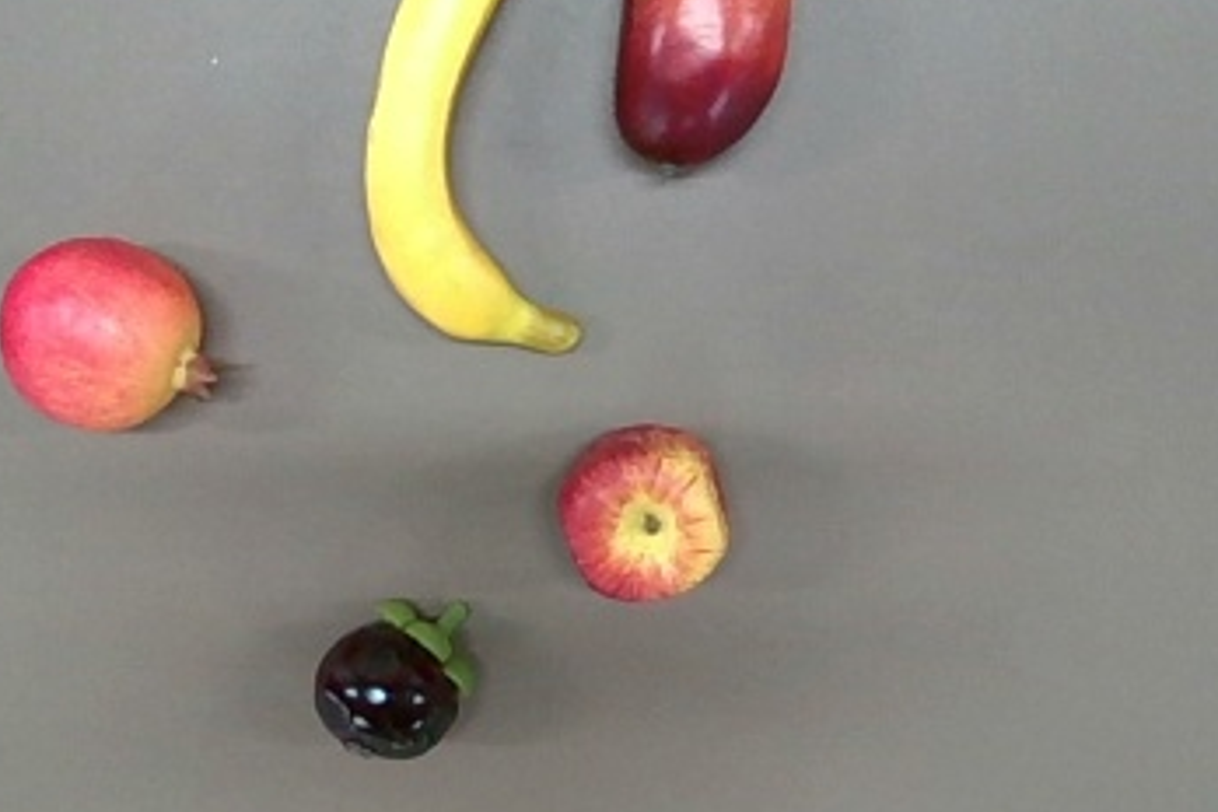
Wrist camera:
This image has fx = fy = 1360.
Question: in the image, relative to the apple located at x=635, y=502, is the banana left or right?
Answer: left

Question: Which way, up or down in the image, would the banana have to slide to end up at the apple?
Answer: down

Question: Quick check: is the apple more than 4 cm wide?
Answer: Yes

